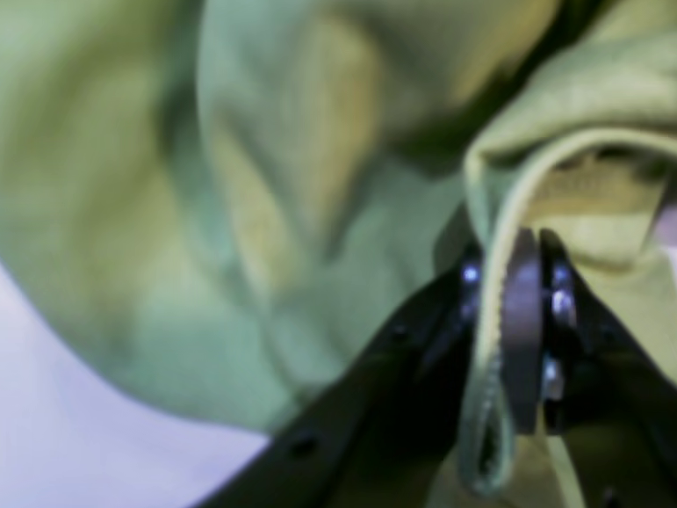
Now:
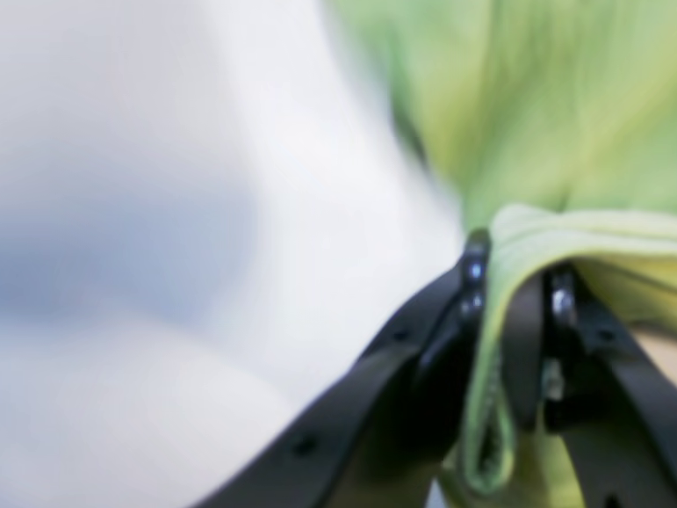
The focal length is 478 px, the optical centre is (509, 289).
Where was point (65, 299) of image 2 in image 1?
out of view
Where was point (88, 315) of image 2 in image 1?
out of view
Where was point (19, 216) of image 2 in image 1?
out of view
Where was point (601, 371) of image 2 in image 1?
on the gripper
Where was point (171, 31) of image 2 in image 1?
out of view
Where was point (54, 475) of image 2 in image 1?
out of view
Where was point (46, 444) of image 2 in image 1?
out of view
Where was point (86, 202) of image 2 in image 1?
out of view
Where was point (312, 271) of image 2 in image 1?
out of view
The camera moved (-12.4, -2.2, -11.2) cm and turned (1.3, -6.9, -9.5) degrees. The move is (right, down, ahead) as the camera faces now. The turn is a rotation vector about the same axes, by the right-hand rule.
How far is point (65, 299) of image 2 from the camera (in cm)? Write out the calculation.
Same point in image 1: out of view, so can't triangulate
Depth ≈ 22.5 cm
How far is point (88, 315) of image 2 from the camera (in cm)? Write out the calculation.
Same point in image 1: out of view, so can't triangulate
Depth ≈ 22.8 cm
